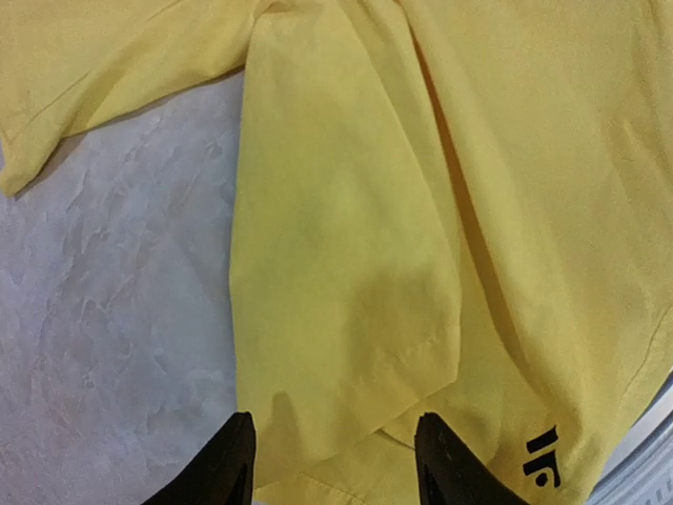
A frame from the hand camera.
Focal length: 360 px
(1) How far are the spot at <518, 488> and the spot at <597, 125> from each other (millimetres)?
Solution: 187 millimeters
(2) Give me the range from the camera to the spot at <134, 15>. Give it in millimetres.
Solution: 163 millimeters
(3) What's the depth of the spot at <98, 54> in this frame (millimetres)?
Solution: 165 millimeters
(4) Can you tell if the spot at <597, 125> is more than 80 millimeters away from the camera? Write 1 for yes and 0 for no.
Solution: 1
(5) Give me the range from the camera to the spot at <386, 432>. Give it in millimetres.
Solution: 149 millimeters
(6) What depth would a depth sensor at the camera report for the spot at <481, 181> (millimetres)?
Solution: 128 millimeters
